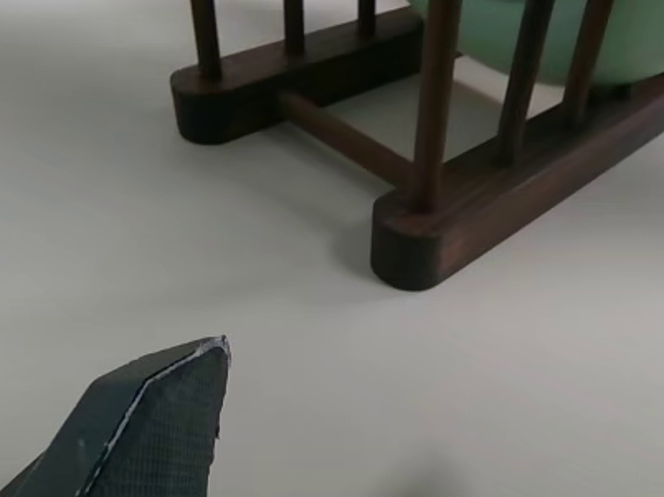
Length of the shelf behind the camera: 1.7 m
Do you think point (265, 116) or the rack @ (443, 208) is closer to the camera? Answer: rack @ (443, 208)
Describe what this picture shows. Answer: A dark wooden rack with upright pegs stands on a pale surface with something light green in it, and a dark gripper finger shows at the lower left.
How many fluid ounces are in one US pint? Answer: 16 fluid ounces
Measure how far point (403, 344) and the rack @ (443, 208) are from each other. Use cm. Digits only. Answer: 4.3
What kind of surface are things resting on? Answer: They are resting on a plain, smooth, whitish surface.
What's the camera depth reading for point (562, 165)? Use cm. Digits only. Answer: 21.5
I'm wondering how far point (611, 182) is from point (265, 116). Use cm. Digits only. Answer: 13.2
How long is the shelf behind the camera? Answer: 1.7 m
